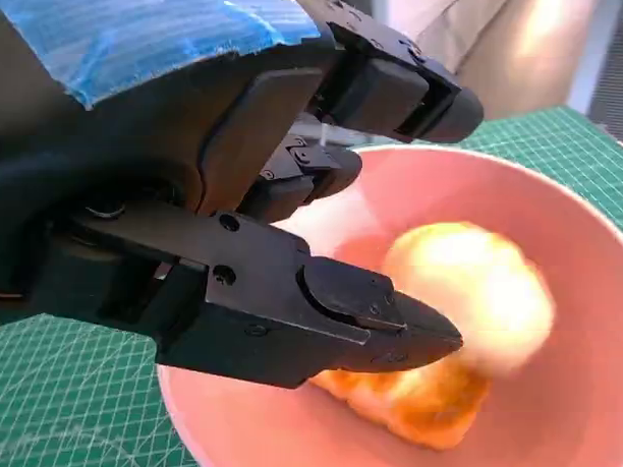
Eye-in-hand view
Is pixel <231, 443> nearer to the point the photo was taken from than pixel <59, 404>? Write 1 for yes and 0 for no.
1

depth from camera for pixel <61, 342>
Close to 11.9 inches.

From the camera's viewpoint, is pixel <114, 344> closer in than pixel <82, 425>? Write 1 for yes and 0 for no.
0

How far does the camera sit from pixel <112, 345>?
Estimated at 11.5 inches.

